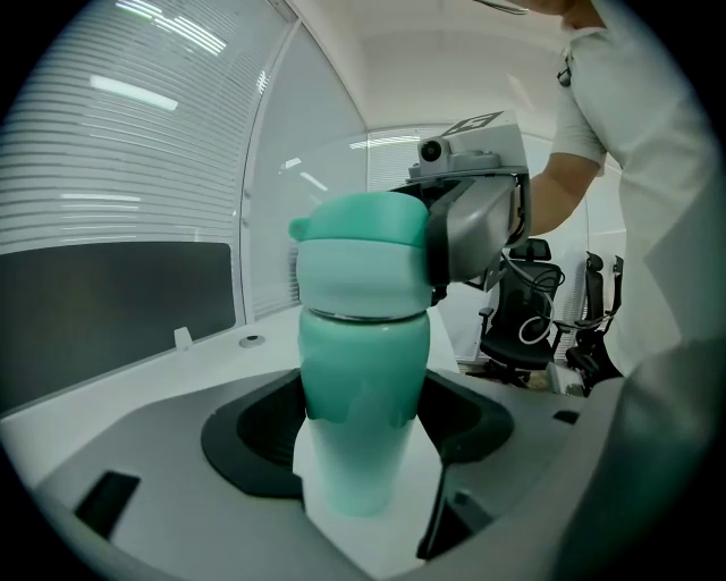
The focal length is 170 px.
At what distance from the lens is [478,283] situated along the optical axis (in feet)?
0.438

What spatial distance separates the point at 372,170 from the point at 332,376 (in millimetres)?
1890

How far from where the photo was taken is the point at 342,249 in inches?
2.14

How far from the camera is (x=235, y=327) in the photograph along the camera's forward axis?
44.4 centimetres

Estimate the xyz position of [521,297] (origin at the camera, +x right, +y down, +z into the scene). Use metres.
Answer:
(1.234, 0.073, 1.052)

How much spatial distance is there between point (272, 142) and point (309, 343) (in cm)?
78.8

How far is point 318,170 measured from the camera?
787 mm

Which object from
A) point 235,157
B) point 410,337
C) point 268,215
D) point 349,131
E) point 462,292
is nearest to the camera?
point 410,337

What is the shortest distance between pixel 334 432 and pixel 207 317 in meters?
0.476

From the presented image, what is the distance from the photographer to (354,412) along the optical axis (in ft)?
0.206

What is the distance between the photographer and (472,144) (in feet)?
0.300

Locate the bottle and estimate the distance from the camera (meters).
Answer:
[361,419], 0.063 meters

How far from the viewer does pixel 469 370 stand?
1.393 m

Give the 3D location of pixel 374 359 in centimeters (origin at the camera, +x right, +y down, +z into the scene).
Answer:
(0.4, 2.5, 5.7)

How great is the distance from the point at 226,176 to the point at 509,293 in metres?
1.739

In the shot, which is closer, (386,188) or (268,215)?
(268,215)

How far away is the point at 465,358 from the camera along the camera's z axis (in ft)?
4.879
